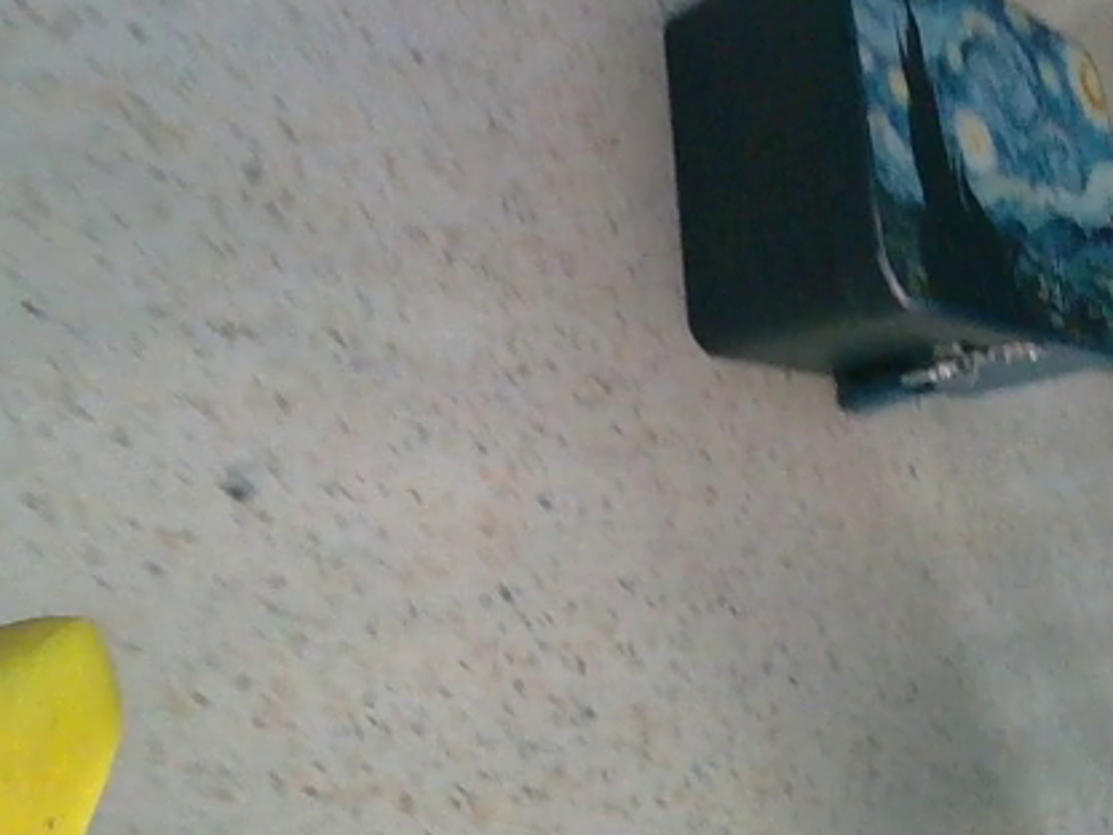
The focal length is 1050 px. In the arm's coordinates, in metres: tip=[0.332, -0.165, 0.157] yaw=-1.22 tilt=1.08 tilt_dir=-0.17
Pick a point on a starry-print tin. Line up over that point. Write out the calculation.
Starry-print tin: pixel (932, 167)
Going straight down, the gripper lands at: (103, 701)
Error right in the picture ≈ 0.178 m
Error up in the picture ≈ 0.148 m
Picture right, in the arm's axes = (cos(yaw), sin(yaw)) = (cos(-1.22), sin(-1.22)) = (0.344, -0.939)
Picture up, in the arm's axes = (-sin(yaw), cos(yaw)) = (0.939, 0.344)
Move = error right × picture right + error up × picture up = 0.178 × (0.344, -0.939) + 0.148 × (0.939, 0.344) = (0.200, -0.116) m
Goal = tip + move = (0.332, -0.165) + (0.200, -0.116) = (0.532, -0.281) m
Length of the move = √(0.200² + (-0.116)²) = 0.231 m
Lined up before moving (within 0.02 m)? 0.231 ≥ 0.02, so no
